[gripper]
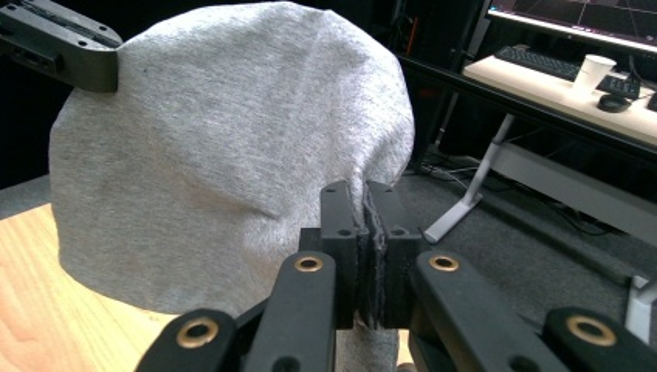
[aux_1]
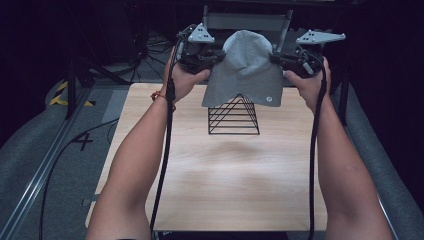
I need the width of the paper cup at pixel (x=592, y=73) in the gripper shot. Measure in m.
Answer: Close to 0.068 m.
